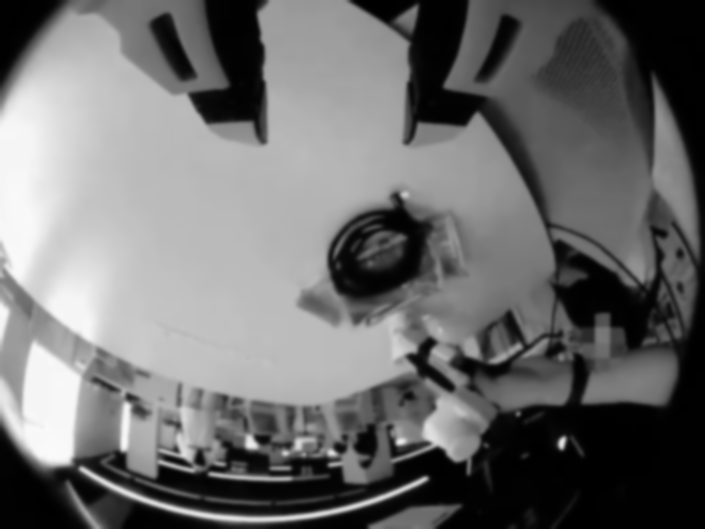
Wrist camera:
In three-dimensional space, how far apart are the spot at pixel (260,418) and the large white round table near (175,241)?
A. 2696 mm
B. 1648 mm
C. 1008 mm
A
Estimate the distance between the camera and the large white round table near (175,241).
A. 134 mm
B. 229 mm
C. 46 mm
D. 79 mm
B
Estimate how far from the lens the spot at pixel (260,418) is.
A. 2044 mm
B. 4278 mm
A
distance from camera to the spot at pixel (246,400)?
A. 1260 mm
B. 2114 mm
B
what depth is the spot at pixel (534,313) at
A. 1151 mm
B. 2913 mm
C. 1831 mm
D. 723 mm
A
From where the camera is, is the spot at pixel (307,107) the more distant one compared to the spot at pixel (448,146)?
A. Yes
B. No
B
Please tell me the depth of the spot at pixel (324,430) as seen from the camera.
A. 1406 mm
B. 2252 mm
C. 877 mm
B
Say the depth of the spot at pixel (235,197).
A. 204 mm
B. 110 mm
A
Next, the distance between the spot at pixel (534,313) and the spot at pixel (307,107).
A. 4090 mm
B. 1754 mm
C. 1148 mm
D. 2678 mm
B
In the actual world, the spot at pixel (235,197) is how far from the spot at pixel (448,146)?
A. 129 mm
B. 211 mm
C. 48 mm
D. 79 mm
B
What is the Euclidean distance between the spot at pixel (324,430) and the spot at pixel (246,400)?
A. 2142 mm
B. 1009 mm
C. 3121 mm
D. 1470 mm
B
